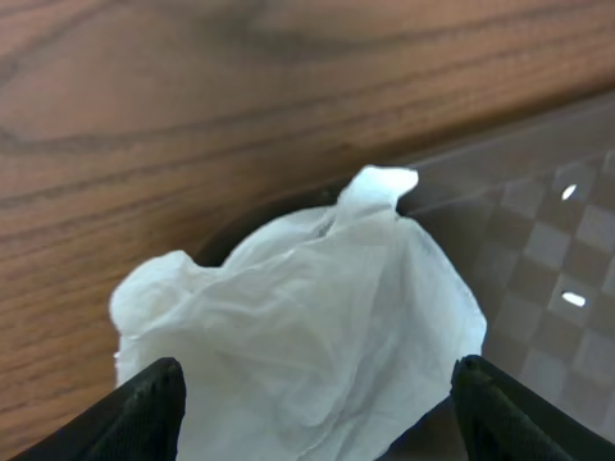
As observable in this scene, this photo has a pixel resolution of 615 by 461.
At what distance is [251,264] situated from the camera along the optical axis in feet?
0.363

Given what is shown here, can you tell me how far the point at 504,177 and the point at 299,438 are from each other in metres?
0.101

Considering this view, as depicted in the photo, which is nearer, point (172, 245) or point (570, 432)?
point (570, 432)

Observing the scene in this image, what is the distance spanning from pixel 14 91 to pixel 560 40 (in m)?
0.208

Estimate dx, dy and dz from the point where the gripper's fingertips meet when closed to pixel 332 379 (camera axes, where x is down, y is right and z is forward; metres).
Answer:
(0.004, 0.005, 0.011)

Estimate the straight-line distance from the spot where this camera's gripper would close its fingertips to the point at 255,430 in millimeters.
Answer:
23

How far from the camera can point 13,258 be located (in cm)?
14.5

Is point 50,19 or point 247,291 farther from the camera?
point 50,19

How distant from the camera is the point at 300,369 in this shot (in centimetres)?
10.5

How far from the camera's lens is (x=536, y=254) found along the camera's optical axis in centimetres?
12.7

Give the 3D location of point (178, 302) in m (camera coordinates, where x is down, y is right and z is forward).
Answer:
(0.018, -0.033, 0.107)

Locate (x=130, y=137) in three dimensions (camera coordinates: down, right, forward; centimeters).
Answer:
(-3.4, -6.5, 15.4)

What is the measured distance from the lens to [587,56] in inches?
5.75

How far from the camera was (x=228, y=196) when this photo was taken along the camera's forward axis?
5.68 inches

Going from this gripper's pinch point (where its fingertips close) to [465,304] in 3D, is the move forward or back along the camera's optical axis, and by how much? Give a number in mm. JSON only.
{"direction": "forward", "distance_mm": 19}

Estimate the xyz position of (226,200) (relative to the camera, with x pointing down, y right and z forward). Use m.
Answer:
(-0.010, -0.028, 0.144)

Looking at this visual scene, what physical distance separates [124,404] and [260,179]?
0.292 feet

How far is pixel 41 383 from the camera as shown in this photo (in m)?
0.133

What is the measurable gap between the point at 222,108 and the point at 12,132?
8.1cm

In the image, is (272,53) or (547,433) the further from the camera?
(272,53)

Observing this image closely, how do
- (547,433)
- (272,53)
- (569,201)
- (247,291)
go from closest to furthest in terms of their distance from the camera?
(547,433) → (247,291) → (569,201) → (272,53)

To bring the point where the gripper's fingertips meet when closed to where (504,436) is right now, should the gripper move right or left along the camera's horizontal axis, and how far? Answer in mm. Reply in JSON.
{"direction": "right", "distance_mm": 32}

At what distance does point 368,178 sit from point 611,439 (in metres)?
0.099

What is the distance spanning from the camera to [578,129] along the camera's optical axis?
13.5 centimetres

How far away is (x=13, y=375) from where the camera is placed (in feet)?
0.442

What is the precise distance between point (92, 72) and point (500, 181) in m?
0.156

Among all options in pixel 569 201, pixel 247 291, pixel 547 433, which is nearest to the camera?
pixel 547 433
